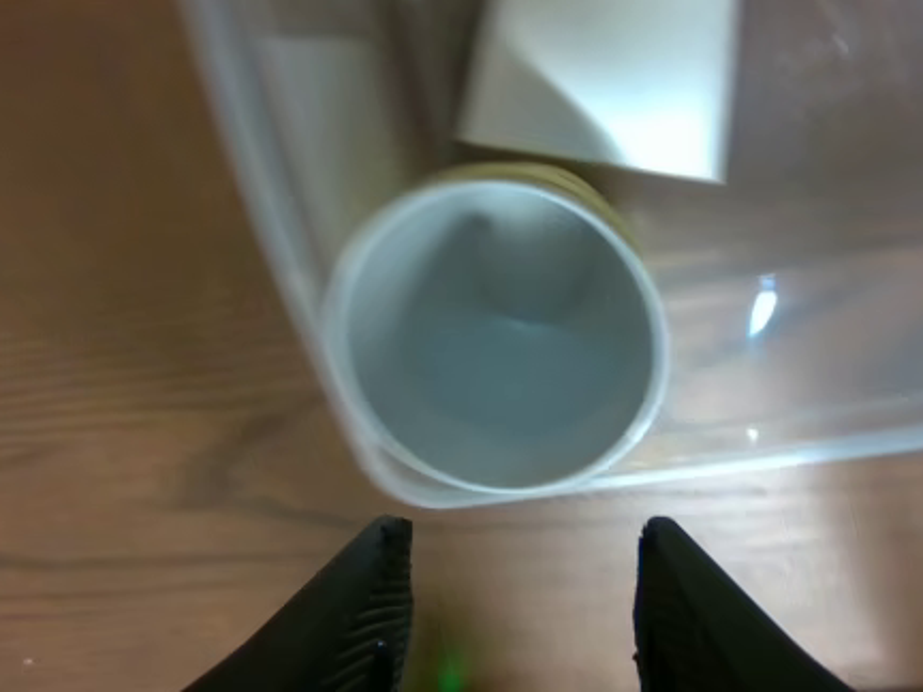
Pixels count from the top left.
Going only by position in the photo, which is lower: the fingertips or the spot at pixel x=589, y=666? In the photo, the spot at pixel x=589, y=666 appears lower than the fingertips.
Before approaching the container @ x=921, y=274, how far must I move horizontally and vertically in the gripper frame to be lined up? It's 0.148 m right and 0.024 m down.
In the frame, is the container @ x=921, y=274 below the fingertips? No.
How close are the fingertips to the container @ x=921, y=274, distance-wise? Estimated at 0.219 m.
